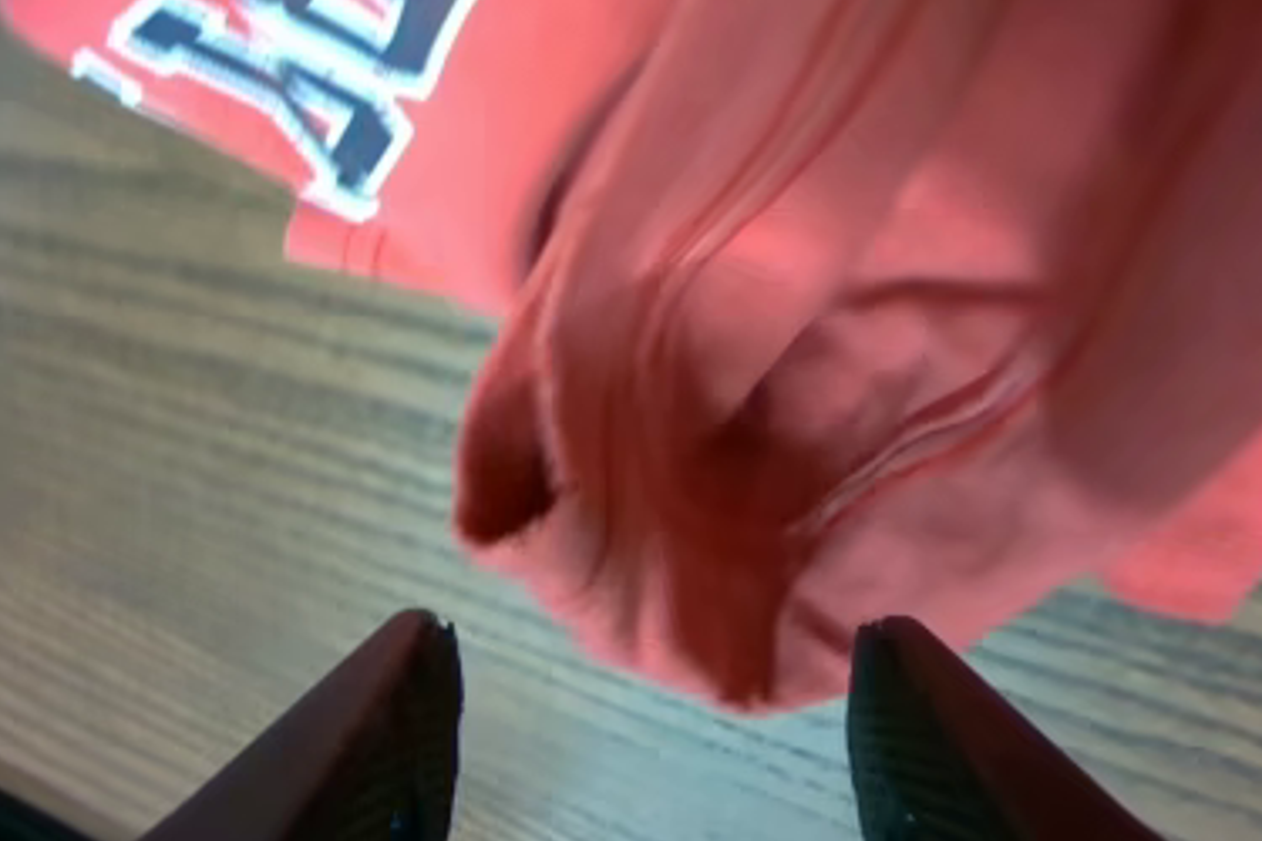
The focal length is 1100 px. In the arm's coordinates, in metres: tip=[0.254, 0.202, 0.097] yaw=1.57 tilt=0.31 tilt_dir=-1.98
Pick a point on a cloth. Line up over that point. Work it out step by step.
Cloth: at (910, 341)
Where the gripper would land: (784, 378)
Offset right in the image ≈ 0.017 m
Offset up in the image ≈ 0.007 m
Image right, in the arm's axes = (cos(yaw), sin(yaw)) = (cos(1.57), sin(1.57)) = (0.001, 1.000)
Image up, in the arm's axes = (-sin(yaw), cos(yaw)) = (-1.000, 0.001)
Move = offset right × image right + offset up × image up = 0.017 × (0.001, 1.000) + 0.007 × (-1.000, 0.001) = (-0.007, 0.017) m
New position = tip + move = (0.254, 0.202) + (-0.007, 0.017) = (0.247, 0.219) m
Distance to move = √((-0.007)² + 0.017²) = 0.018 m
Lined up already (within 0.02 m)? 0.018 < 0.02, so yes
